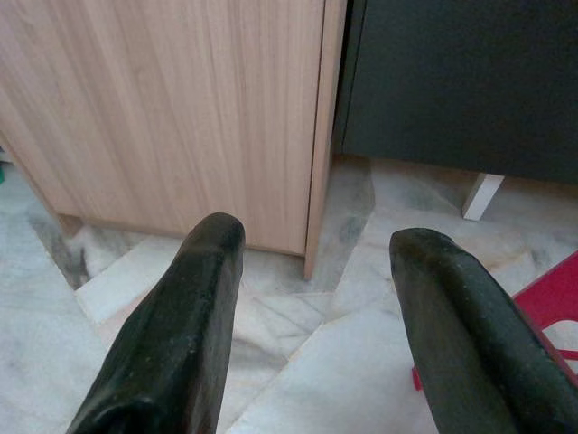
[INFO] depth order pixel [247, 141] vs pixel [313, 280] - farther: pixel [313, 280]
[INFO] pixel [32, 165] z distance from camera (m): 0.688
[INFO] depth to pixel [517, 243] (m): 0.881
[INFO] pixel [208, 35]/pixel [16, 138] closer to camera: pixel [208, 35]
